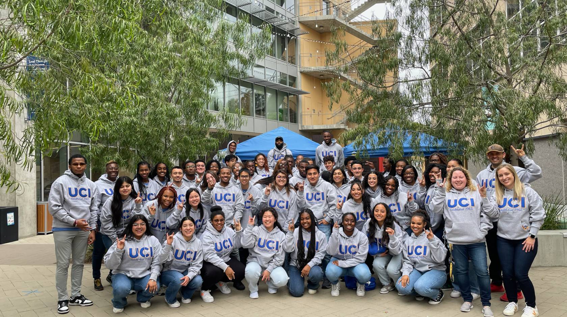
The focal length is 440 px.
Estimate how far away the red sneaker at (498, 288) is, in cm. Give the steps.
Edge pixels: (490, 288), (504, 287)
Physical span parallel to the image plane ≈ 19.9 cm
Span in pixels = √((504 − 490)² + (288 − 287)²) = 14 px
Depth = focal length × physical span / span in pixels = 440 × 19.9 / 14 = 625.4 cm
